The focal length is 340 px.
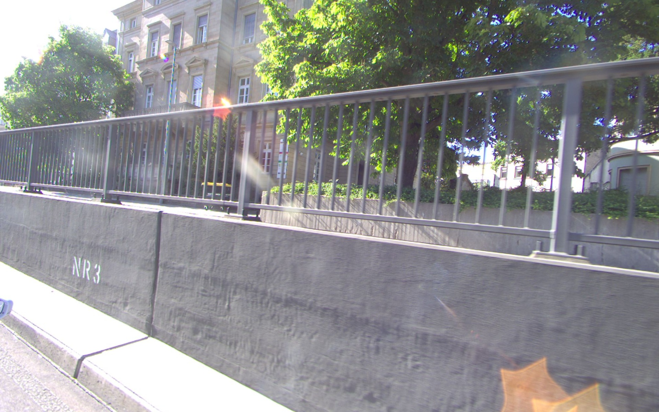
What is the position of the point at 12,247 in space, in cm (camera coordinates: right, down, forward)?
(-456, 44, 486)

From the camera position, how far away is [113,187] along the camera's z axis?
4.17m

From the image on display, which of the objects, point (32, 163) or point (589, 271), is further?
point (32, 163)

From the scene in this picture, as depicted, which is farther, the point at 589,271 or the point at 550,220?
the point at 550,220

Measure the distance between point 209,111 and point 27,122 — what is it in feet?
99.6

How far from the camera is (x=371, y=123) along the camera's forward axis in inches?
95.2

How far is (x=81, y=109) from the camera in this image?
2321cm

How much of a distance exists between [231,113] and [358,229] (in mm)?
5736

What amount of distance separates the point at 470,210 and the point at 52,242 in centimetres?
709

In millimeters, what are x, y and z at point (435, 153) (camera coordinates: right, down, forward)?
(4175, -2386, 13562)

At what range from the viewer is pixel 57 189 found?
16.1 feet

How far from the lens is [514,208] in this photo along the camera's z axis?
6988mm

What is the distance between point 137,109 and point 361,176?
1845 cm

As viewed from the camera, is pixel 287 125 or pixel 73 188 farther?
pixel 73 188

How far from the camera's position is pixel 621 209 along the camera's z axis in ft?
20.1

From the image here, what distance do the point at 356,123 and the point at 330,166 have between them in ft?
71.3

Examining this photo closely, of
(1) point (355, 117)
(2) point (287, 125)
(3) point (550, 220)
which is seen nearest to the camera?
(1) point (355, 117)

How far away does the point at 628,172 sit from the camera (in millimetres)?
21379

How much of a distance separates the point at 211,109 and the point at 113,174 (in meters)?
2.00

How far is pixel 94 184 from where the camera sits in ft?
14.4

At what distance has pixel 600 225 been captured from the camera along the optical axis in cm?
175

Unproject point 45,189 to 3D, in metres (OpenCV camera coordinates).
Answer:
(-4.32, -0.38, 5.12)

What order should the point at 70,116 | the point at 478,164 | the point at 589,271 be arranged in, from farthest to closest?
the point at 70,116
the point at 478,164
the point at 589,271
